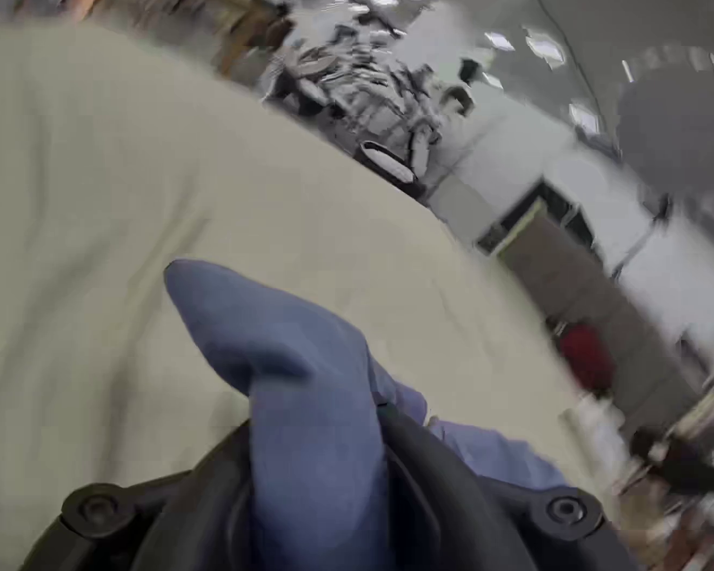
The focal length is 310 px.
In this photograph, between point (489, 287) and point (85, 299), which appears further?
point (489, 287)

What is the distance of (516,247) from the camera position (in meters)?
1.36

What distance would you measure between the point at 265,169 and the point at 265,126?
291mm

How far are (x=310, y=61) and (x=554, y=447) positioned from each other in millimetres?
4029

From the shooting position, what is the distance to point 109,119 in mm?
292

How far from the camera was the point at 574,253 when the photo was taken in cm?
109.0

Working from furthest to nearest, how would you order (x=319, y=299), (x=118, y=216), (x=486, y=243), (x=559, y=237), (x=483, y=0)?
(x=483, y=0)
(x=486, y=243)
(x=559, y=237)
(x=319, y=299)
(x=118, y=216)

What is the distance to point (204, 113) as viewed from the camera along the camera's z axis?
502 mm

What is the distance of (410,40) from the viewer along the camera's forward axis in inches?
171.81

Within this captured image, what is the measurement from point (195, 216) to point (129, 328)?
0.16m

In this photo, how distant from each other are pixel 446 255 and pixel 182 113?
0.75 m

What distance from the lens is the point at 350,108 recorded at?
14.005ft

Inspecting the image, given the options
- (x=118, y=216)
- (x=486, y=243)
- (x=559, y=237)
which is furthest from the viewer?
(x=486, y=243)

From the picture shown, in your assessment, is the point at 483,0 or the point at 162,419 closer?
the point at 162,419

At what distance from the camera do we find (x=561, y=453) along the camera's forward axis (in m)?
0.45

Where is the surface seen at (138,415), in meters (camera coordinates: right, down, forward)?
(-0.132, 0.085, 0.148)

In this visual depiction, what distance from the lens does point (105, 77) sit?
13.56 inches

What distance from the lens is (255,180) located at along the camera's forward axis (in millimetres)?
447

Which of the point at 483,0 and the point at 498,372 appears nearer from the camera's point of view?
the point at 498,372

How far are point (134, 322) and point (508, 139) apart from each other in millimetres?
3555

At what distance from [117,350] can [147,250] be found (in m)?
0.10

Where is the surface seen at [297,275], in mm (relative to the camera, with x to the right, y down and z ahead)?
(-69, -12, 353)

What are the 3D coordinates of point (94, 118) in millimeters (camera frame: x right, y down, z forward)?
(-356, -220, 269)
